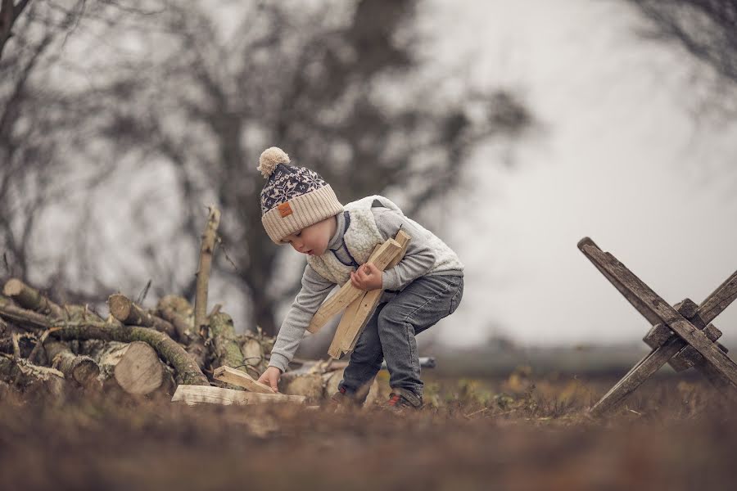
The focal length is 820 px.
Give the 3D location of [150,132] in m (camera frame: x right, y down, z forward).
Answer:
(-3.44, -1.77, 12.85)

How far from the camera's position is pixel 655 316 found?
5.96 metres

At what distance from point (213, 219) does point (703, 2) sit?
643 cm

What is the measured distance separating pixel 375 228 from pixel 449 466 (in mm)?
2969

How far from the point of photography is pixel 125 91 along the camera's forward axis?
12039 mm

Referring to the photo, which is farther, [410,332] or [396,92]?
[396,92]

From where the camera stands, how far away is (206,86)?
13.6 metres

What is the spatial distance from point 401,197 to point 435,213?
677 millimetres

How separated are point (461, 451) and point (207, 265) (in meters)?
4.67

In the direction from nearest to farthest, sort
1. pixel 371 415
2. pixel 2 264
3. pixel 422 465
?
pixel 422 465 < pixel 371 415 < pixel 2 264

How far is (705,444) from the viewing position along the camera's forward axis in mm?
2516

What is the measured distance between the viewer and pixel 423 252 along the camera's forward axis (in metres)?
5.15

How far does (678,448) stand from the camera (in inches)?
91.7

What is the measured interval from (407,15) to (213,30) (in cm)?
372

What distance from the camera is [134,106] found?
41.0ft

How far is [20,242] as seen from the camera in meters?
9.99

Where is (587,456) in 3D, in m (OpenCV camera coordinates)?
(0.60, 0.58, 2.24)

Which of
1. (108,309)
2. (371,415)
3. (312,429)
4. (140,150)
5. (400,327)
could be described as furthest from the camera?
(140,150)

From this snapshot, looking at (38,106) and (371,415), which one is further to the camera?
(38,106)

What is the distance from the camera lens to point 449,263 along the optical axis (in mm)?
5312

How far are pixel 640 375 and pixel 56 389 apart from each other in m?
3.74

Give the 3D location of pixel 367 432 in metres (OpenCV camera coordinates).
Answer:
(0.00, 0.75, 3.25)

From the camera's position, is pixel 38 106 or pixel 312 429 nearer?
pixel 312 429
